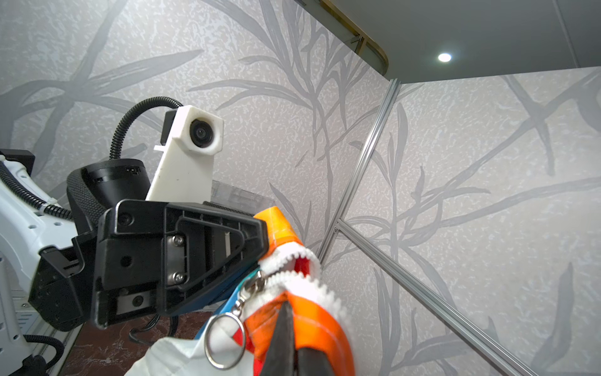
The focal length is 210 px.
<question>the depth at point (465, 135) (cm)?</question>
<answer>Maybe 57.5cm.</answer>
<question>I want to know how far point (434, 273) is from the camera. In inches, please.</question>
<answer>Somewhere near 22.5in.</answer>
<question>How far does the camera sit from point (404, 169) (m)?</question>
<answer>Somewhere near 0.708m.</answer>
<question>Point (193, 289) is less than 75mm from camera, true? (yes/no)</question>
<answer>no</answer>
